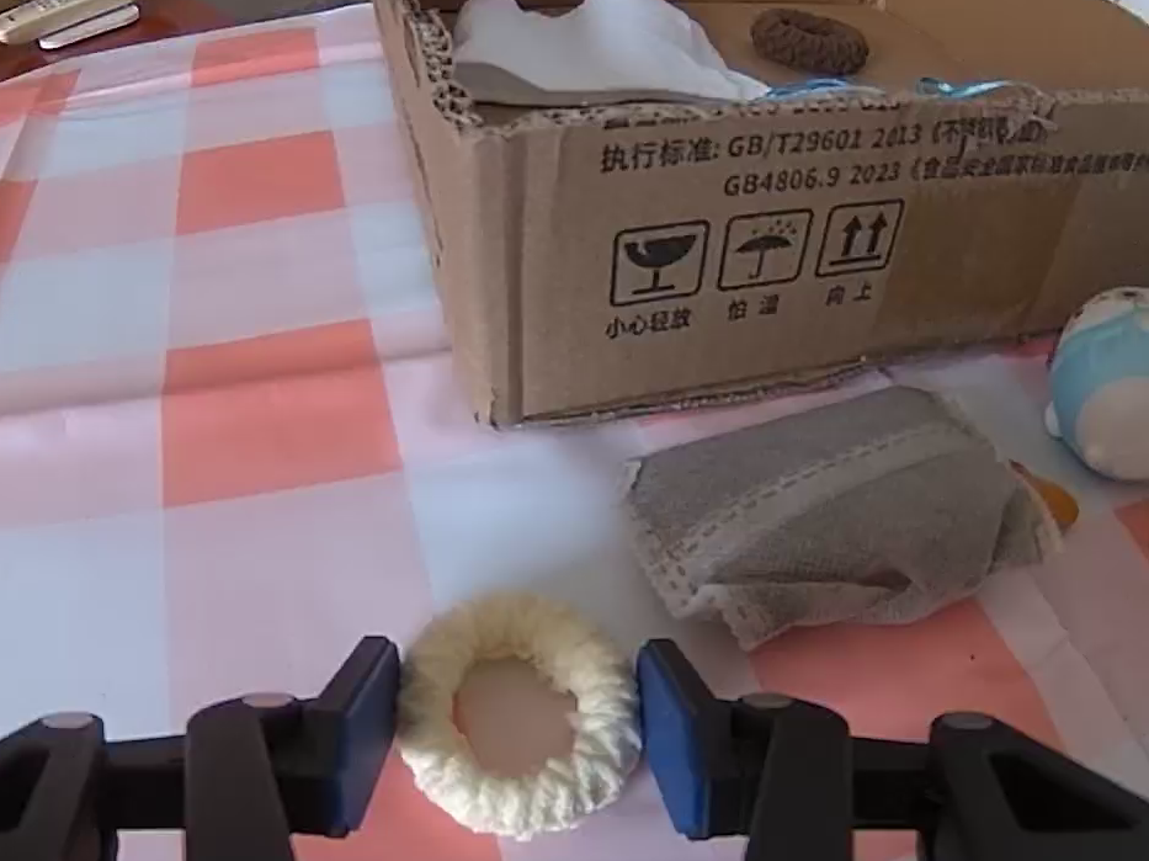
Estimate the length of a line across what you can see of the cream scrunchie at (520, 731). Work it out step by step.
Real size ~ 4.0 cm
Edge pixels: (510, 835), (531, 594)
Apparent size = sqrt((531 - 510)**2 + (835 - 594)**2) = 242 px
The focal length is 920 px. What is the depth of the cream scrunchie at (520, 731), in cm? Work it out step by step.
Depth = focal length * real size / apparent size = 920 * 4.0 / 242 = 15.2 cm
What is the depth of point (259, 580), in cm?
18.2
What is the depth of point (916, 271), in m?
0.20
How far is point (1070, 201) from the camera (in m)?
0.20
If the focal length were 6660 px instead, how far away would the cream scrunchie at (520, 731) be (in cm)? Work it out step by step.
Depth = focal length * real size / apparent size = 6660 * 4.0 / 242 = 110.1 cm
